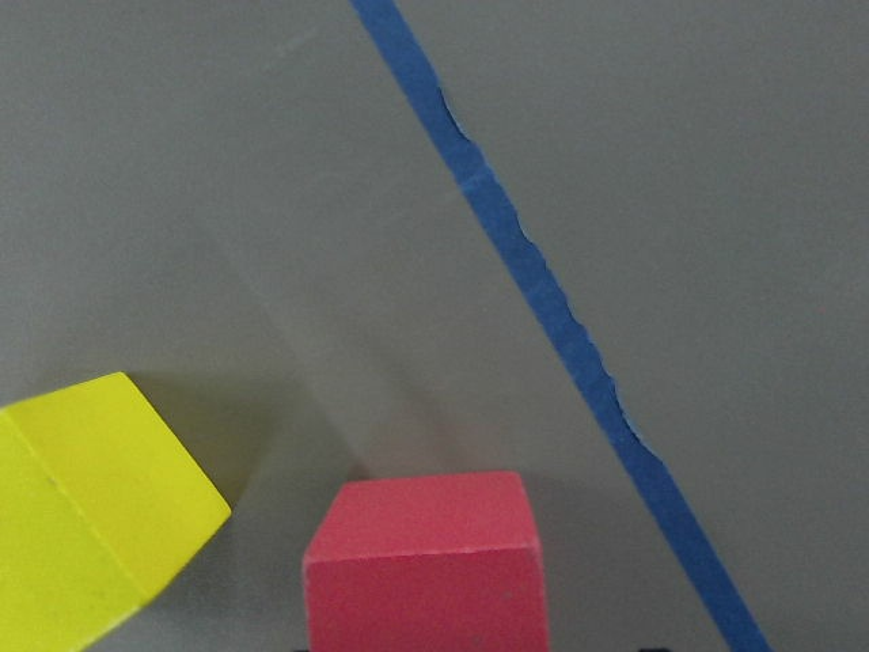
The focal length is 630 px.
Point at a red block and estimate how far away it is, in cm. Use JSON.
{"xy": [424, 564], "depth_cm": 12.6}
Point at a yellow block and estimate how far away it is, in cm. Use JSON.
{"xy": [106, 503], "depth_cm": 13.7}
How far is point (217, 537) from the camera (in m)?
0.181
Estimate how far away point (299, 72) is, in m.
0.170
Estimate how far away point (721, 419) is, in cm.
17.4
